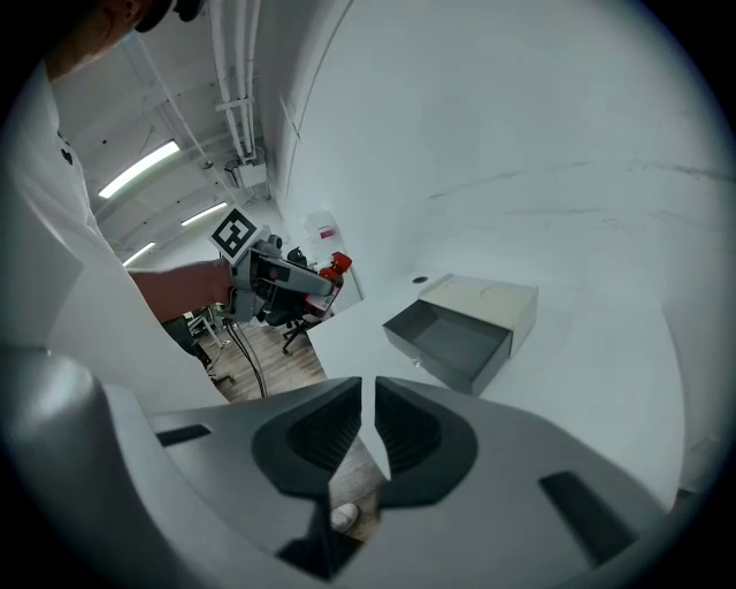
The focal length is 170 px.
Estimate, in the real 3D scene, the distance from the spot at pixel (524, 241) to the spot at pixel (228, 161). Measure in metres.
About 3.585 metres, straight-line.

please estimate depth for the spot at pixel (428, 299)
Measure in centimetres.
Approximately 38.9 centimetres.

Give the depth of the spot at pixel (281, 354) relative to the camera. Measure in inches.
Close to 72.2 inches.

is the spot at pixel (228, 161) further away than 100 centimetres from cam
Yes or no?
Yes

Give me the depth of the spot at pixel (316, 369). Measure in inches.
57.1 inches or so.

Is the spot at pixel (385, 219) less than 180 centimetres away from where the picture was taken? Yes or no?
Yes

